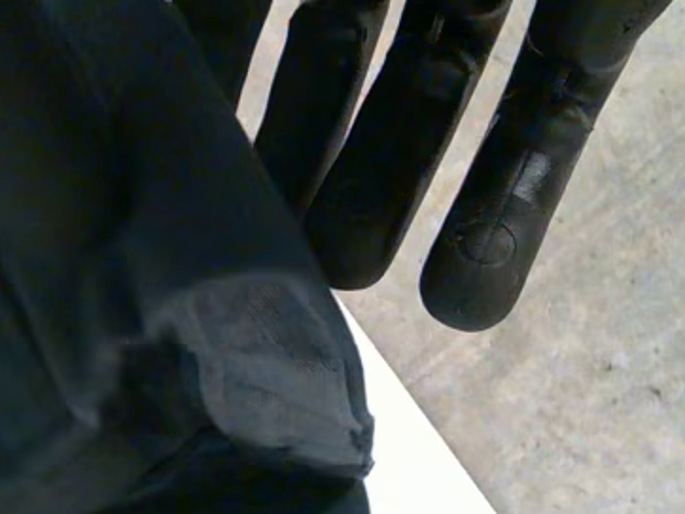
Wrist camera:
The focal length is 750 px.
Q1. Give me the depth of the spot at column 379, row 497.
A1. 0.563 meters

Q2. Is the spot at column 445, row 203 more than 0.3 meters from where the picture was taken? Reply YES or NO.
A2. YES

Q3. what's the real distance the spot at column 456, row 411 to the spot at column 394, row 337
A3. 0.091 meters

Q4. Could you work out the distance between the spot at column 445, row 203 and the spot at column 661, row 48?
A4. 0.210 meters

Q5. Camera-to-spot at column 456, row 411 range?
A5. 0.688 meters

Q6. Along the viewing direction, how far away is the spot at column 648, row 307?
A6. 0.626 meters

